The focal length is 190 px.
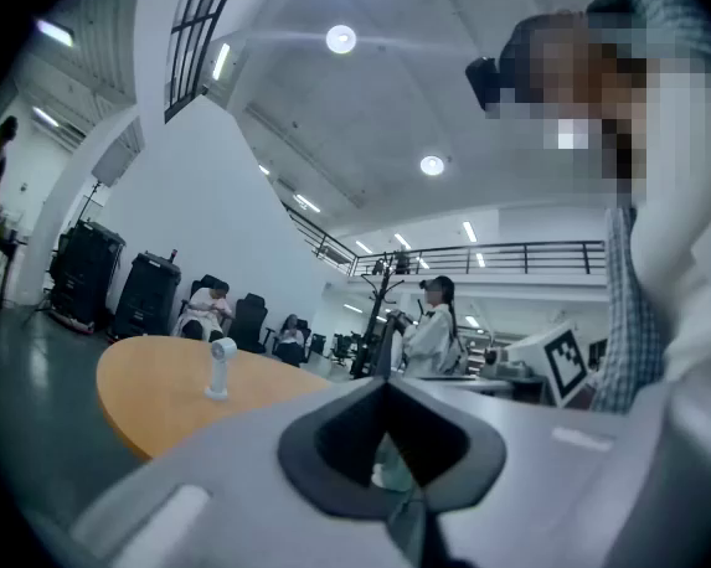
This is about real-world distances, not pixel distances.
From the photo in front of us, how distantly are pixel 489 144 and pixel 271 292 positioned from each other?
502.7 cm

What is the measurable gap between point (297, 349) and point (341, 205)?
513.3cm

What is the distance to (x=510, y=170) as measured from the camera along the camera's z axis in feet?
9.749

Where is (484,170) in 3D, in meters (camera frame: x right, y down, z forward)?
(2.883, -2.642, 3.321)

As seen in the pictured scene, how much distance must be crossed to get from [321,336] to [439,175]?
17.726 ft

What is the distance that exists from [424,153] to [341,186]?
2.681m

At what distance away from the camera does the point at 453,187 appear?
153.59 inches

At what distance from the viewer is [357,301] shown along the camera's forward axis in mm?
5923

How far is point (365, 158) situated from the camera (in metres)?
4.343

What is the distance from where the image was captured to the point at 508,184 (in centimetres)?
302.0

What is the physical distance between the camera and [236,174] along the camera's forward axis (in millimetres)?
2288

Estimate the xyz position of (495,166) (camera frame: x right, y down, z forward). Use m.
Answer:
(3.057, -2.669, 3.115)

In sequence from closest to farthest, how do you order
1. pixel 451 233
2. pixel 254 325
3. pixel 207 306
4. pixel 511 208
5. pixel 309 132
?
pixel 207 306
pixel 254 325
pixel 511 208
pixel 309 132
pixel 451 233

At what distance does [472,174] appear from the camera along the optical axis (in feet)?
11.657

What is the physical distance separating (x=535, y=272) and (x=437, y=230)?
3.320 m

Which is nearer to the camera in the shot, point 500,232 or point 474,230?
point 500,232

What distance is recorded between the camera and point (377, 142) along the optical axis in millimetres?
3828

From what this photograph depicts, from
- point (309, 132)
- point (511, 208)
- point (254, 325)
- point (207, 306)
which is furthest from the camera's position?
point (309, 132)

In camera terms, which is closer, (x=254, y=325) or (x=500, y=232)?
(x=254, y=325)

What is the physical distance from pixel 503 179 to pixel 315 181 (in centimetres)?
516.6

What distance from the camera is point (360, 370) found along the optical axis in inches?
43.86

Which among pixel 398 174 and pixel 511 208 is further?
pixel 398 174

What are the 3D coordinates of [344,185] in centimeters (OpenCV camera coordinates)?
(-38.0, -302.3, 538.7)
